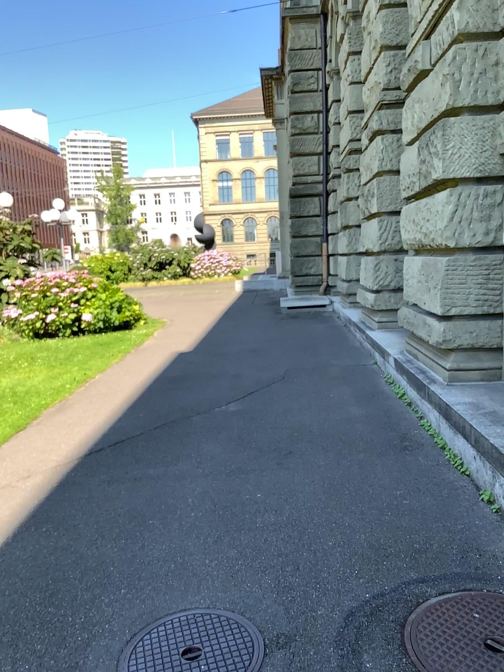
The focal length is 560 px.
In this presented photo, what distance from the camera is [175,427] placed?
4.83 meters

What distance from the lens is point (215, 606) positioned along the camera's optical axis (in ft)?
7.92

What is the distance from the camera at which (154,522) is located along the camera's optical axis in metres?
3.18

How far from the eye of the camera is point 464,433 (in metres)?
3.67

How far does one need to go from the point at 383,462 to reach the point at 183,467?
1.38 m

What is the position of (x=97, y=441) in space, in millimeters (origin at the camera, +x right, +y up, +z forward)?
(-1269, -928, 4648)

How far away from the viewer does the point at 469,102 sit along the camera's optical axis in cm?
418

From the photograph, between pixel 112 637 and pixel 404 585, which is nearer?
pixel 112 637

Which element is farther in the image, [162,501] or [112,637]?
[162,501]

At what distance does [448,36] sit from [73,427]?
14.6 ft

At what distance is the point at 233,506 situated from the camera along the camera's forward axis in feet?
10.9

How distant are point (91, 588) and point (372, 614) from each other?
4.15 ft

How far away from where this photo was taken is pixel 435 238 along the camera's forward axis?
4602 mm

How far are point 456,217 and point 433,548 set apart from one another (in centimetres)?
258

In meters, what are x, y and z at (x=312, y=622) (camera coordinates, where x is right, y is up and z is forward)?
(0.25, -1.17, 2.25)

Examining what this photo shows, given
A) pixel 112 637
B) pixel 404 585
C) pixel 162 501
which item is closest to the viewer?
pixel 112 637

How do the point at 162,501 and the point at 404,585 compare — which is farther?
the point at 162,501

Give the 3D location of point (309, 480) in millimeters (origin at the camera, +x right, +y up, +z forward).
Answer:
(379, -978, 3629)

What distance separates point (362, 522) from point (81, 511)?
1641 millimetres

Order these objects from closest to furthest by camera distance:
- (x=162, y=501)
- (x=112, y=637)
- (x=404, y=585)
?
(x=112, y=637) → (x=404, y=585) → (x=162, y=501)

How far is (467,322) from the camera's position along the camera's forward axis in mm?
4309

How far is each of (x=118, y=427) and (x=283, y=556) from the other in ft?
8.42

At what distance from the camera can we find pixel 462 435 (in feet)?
12.2
